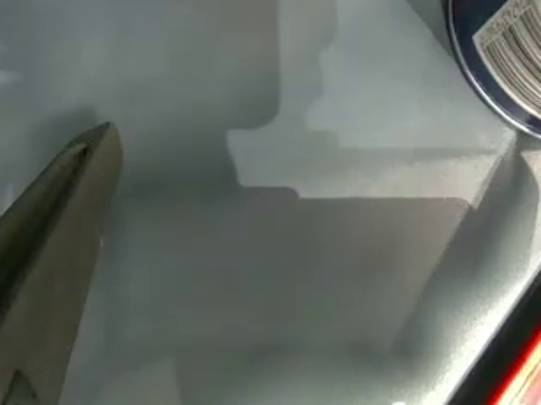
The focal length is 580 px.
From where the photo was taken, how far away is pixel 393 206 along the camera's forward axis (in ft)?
0.47

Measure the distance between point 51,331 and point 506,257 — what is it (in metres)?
0.11

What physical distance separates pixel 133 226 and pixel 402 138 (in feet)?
0.23

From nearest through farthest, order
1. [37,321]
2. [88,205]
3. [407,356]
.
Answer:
[37,321] < [88,205] < [407,356]

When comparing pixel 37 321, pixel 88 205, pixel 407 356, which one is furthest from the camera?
pixel 407 356

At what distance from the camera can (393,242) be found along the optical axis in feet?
0.47

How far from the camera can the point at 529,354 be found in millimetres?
138

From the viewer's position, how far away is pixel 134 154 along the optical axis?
0.478 ft

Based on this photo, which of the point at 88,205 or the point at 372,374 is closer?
the point at 88,205

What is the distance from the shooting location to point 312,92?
145mm

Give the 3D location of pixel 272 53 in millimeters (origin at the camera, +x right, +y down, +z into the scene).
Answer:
(0, -37, 145)

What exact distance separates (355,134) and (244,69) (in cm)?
3.2

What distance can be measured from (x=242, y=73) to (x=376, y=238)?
0.175 ft

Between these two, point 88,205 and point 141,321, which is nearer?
point 88,205

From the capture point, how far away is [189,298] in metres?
0.14

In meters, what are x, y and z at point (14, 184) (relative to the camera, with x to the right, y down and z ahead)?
(-0.063, -0.005, 0.146)

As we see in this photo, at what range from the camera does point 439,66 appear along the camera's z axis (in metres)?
0.14

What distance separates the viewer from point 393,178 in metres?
0.14

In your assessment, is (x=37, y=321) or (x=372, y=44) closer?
(x=37, y=321)

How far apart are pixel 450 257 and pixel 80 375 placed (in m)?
0.10

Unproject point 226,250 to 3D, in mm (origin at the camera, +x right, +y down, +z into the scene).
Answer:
(-11, 12, 145)

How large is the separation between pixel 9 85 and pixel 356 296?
10.1 cm

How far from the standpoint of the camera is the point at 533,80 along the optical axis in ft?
0.40
